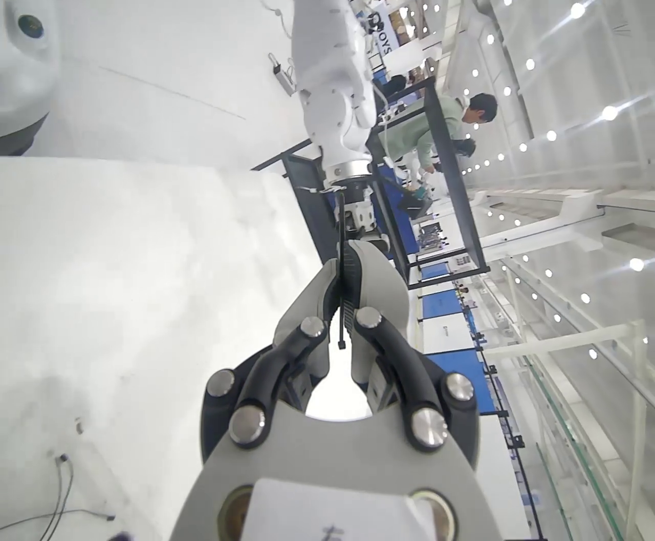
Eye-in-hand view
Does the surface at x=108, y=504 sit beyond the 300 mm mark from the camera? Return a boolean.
false
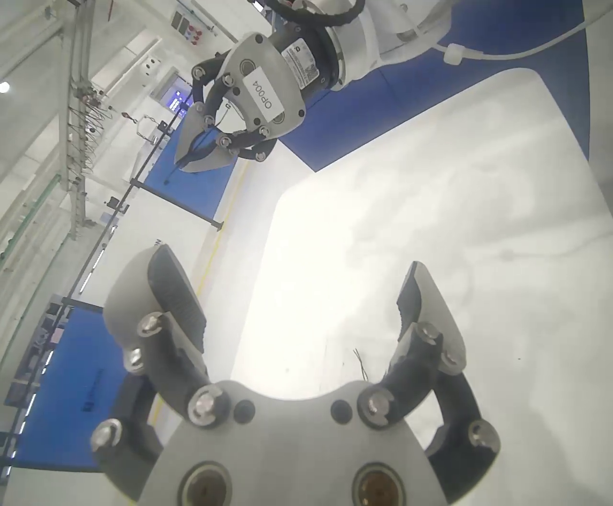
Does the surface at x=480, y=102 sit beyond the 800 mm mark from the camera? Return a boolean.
false
